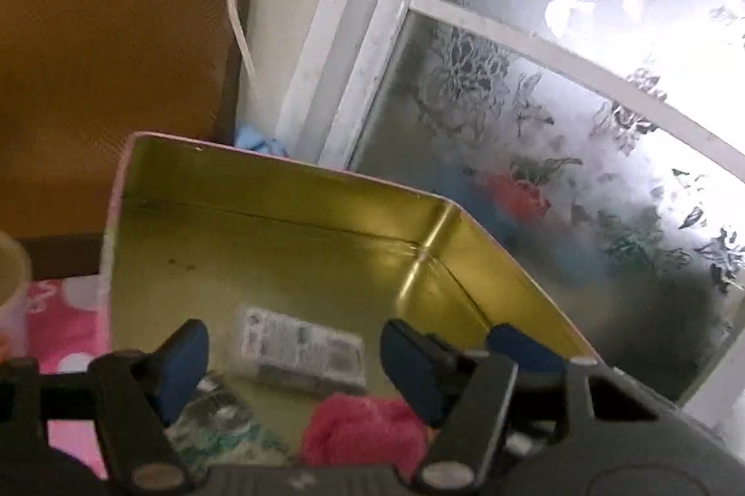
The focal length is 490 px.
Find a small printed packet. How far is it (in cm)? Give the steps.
Location: (303, 350)
Endpoints: (232, 338), (365, 372)
Size in pixels = √((365 − 232)² + (372 − 338)²) = 137 px
True size ≈ 8.3 cm
Distance from the camera = focal length × true size ÷ size in pixels = 490 × 8.3 ÷ 137 = 29.7 cm
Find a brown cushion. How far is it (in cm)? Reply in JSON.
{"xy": [60, 60], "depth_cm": 37.4}
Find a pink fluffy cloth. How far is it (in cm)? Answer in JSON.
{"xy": [366, 428], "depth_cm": 21.1}
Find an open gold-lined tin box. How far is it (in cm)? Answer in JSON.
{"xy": [290, 237], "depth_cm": 43.3}
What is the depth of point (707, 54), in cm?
30.4
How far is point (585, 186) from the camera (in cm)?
41.1
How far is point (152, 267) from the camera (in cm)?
32.7
